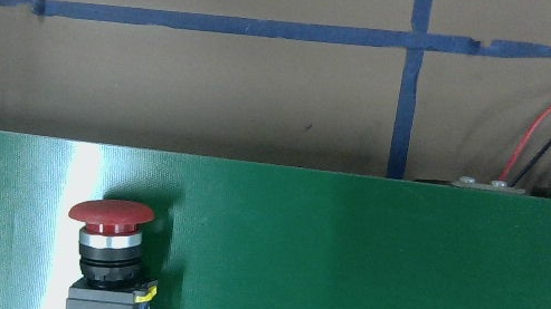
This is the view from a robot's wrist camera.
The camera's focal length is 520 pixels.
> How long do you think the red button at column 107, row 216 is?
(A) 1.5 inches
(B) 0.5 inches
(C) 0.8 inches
(A)
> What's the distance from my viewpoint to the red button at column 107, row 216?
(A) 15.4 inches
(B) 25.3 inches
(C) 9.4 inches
(C)
